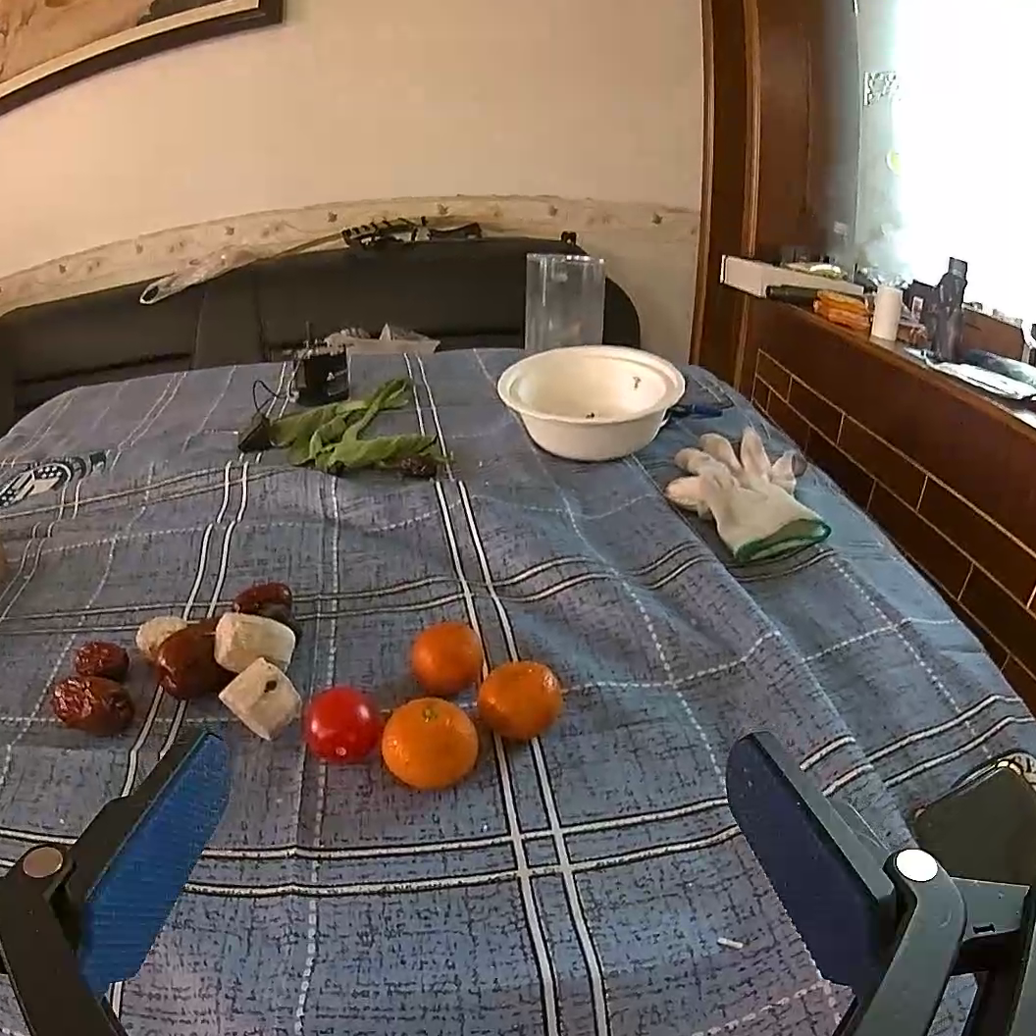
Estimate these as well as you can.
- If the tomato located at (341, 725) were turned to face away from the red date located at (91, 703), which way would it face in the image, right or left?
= right
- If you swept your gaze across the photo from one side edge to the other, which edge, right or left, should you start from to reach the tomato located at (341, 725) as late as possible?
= right
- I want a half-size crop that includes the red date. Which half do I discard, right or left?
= right
